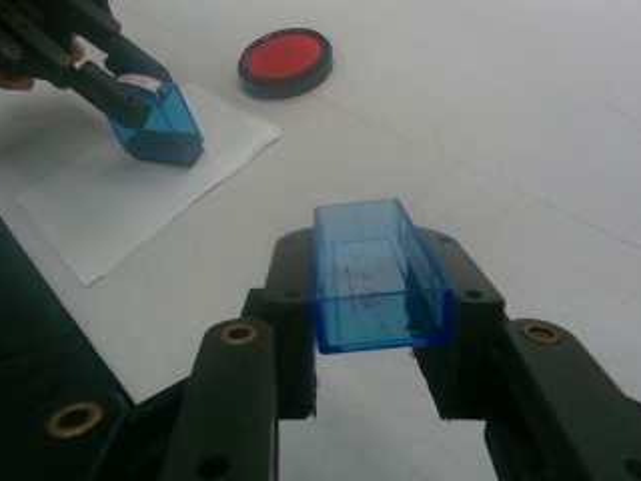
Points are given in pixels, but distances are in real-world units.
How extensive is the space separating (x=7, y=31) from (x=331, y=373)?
0.234m

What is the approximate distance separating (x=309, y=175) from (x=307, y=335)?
18.8 cm

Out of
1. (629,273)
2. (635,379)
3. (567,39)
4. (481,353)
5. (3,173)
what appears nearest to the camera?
(481,353)

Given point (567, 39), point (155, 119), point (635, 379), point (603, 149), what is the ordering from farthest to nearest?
point (567, 39), point (155, 119), point (603, 149), point (635, 379)

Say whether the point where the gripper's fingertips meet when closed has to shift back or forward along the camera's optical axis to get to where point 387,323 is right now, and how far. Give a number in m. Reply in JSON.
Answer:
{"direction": "back", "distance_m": 0.035}

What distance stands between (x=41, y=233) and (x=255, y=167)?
0.138 m

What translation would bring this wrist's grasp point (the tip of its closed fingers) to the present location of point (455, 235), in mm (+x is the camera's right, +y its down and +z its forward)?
(57, -9, 102)

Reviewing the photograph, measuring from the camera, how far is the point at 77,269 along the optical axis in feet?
0.804

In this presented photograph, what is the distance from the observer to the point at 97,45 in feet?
0.843

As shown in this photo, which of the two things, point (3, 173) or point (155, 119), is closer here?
point (155, 119)

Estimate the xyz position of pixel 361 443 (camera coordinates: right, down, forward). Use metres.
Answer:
(0.016, 0.079, 0.168)

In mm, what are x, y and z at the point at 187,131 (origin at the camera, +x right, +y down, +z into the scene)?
(-82, -68, 270)

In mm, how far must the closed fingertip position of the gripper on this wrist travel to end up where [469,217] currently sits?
127

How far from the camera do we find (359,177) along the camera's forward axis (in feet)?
0.813

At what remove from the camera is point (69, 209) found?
274 mm

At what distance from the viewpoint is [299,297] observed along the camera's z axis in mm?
77

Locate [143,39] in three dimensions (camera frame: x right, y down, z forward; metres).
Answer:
(-0.158, -0.180, 0.387)

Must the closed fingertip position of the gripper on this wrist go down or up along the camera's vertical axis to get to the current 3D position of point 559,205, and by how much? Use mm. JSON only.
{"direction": "up", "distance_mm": 24}

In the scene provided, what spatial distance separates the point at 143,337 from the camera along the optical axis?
0.212m

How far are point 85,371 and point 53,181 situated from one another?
0.491ft

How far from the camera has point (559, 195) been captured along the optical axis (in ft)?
0.714

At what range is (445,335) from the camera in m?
0.076

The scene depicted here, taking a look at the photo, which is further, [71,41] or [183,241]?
[71,41]

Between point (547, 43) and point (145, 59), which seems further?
point (547, 43)

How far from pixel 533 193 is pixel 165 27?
34.9cm

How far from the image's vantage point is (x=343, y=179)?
0.249 m

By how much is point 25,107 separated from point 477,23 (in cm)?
36.2
